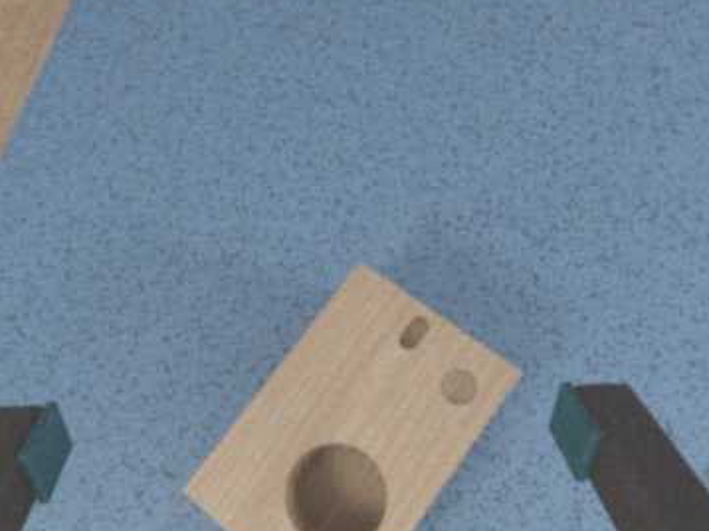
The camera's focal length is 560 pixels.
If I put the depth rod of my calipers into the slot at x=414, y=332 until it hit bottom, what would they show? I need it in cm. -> 0.9
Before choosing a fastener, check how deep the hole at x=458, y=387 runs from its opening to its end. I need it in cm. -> 0.4
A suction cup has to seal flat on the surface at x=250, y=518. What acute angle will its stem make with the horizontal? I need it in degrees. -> 90
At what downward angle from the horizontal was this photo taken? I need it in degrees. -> 70
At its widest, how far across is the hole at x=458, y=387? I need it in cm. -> 1.7
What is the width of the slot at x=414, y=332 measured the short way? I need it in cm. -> 0.9
